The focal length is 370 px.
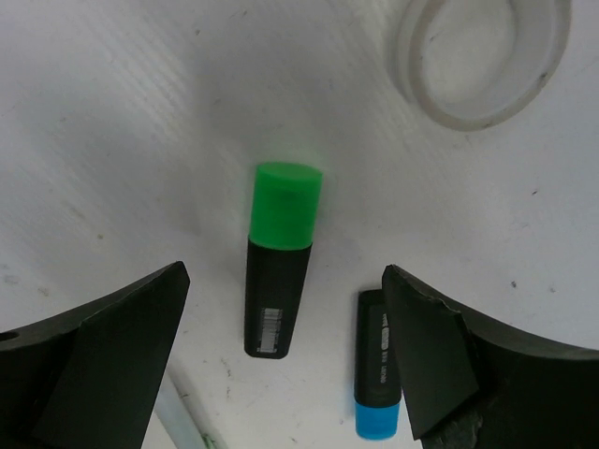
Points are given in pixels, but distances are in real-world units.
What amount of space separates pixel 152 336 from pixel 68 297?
100mm

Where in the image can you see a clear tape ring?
[482, 56]

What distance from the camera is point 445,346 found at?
3.32 inches

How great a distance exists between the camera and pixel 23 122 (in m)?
0.138

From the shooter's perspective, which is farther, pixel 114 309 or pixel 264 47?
pixel 264 47

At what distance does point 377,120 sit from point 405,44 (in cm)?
2.7

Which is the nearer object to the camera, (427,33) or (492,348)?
(492,348)

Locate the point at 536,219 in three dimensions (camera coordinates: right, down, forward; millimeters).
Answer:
(108, -5, 165)

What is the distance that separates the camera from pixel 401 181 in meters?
0.154

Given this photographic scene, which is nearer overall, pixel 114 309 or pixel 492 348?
pixel 492 348

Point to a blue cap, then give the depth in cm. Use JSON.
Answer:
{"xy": [377, 421], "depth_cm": 21.4}

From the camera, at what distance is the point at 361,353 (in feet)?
0.638

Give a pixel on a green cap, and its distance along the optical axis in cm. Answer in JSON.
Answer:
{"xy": [285, 206], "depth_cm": 14.2}

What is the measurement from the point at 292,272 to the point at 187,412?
0.444ft

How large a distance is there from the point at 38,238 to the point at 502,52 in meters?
0.205

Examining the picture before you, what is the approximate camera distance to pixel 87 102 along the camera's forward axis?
5.30 inches

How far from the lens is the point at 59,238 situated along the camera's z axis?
0.541ft

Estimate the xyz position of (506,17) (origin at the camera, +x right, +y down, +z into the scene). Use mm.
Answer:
(70, -72, 123)

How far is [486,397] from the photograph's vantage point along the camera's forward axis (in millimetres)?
66

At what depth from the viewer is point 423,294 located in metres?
0.107
